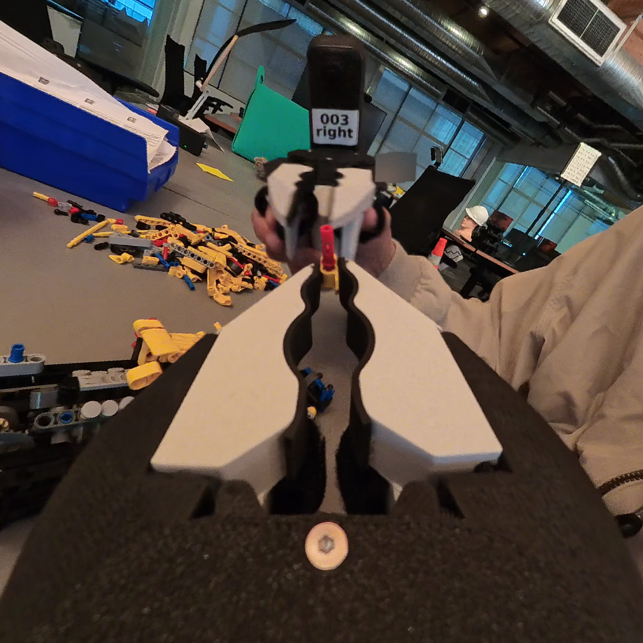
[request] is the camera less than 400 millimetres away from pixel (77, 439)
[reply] Yes
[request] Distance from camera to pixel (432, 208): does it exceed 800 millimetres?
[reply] Yes
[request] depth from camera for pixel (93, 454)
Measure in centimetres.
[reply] The depth is 6.9 centimetres.
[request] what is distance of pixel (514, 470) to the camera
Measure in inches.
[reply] That's 2.5 inches.
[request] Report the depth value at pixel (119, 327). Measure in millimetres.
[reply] Depth: 288 millimetres.
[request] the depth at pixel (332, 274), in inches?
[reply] Somewhere near 5.4 inches.
